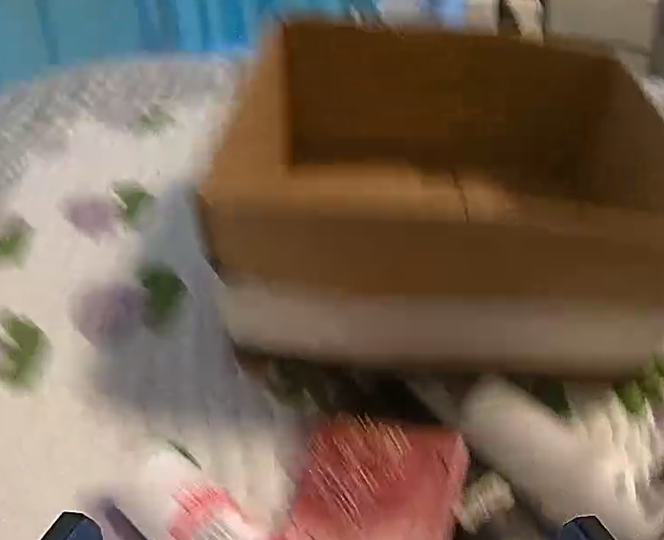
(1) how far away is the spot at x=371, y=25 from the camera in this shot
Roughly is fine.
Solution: approximately 0.31 metres
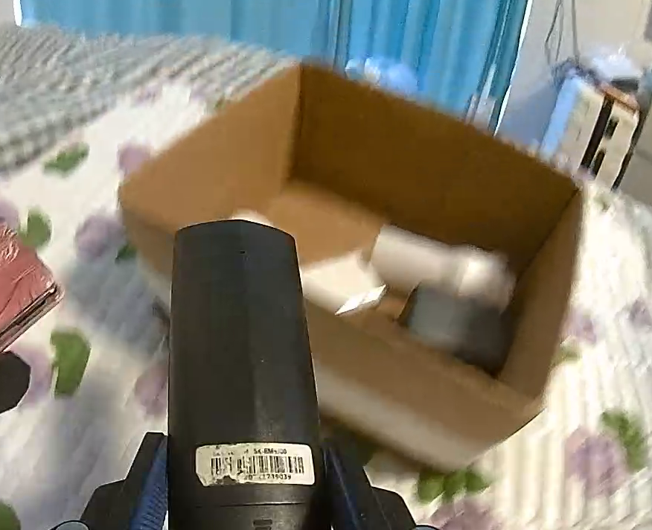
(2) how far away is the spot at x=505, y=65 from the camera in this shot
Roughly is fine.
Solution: approximately 1.82 metres
